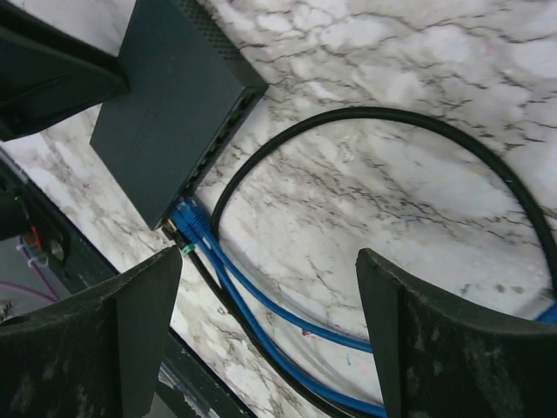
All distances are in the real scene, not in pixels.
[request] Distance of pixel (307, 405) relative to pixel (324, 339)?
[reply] 7.8 centimetres
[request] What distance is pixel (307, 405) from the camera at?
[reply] 28.5 centimetres
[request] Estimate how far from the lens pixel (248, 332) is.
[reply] 28.6 centimetres
